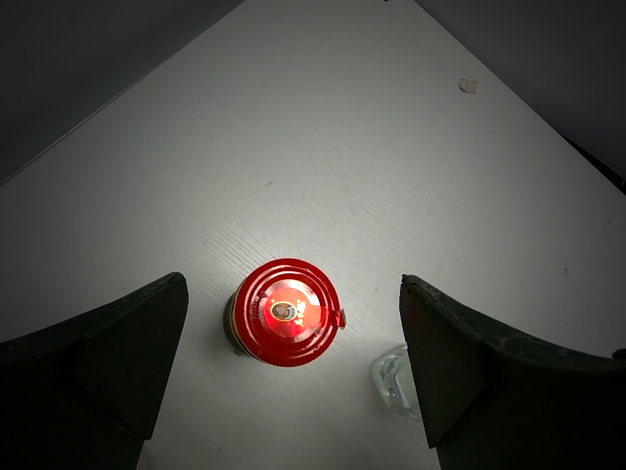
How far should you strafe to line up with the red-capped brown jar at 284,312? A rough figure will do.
8mm left.
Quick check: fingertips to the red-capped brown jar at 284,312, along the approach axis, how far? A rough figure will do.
30mm.
